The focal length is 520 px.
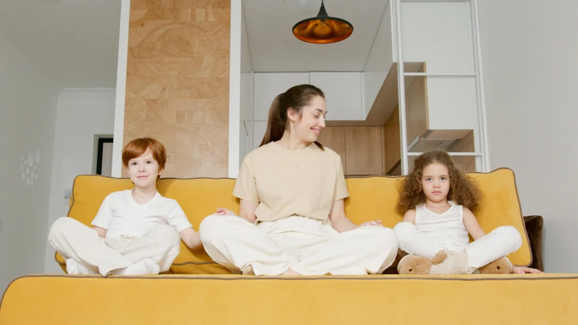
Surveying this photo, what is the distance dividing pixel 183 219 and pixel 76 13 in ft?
9.58

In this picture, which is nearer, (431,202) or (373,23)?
(431,202)

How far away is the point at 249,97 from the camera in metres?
4.82

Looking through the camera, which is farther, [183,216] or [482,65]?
[482,65]

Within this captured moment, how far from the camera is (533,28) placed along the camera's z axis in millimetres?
2709

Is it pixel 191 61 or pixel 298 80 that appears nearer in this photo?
pixel 191 61

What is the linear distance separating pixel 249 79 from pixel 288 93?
9.02ft

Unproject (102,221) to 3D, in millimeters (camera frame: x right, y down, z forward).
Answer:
(-714, 227, 1997)

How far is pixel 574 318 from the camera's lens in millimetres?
1291

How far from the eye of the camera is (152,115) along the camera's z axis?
3.65m

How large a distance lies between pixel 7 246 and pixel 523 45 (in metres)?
4.59

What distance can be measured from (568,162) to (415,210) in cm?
79

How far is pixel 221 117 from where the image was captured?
3678 mm

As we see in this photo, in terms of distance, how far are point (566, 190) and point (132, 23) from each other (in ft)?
9.90

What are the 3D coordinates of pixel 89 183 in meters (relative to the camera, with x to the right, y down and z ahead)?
(-0.82, 0.08, 2.14)

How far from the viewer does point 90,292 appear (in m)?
1.33

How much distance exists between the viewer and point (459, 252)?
5.73 ft

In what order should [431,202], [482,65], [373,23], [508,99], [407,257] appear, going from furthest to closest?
[373,23], [482,65], [508,99], [431,202], [407,257]

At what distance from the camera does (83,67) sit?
17.6ft

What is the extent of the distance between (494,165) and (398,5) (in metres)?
1.36

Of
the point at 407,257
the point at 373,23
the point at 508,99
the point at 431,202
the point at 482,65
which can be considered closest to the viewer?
the point at 407,257

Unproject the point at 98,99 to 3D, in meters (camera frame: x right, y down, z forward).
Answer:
(-2.19, -0.72, 6.00)

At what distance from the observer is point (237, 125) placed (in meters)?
3.67
